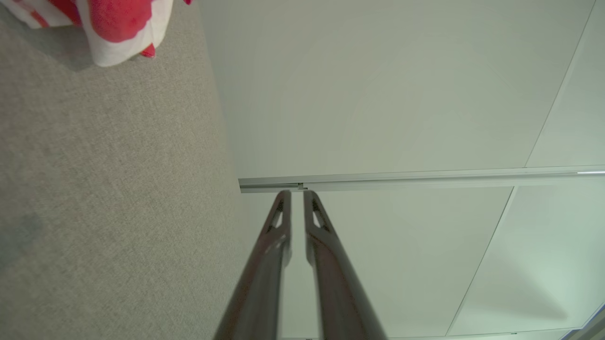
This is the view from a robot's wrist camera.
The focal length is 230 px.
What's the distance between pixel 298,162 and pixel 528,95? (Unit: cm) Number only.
71.6
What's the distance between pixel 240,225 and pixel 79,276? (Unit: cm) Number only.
31.3
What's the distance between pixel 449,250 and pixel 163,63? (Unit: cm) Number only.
115.8
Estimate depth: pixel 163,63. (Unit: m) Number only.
0.215
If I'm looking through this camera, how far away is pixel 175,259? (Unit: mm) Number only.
214
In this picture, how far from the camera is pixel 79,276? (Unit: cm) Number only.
12.7
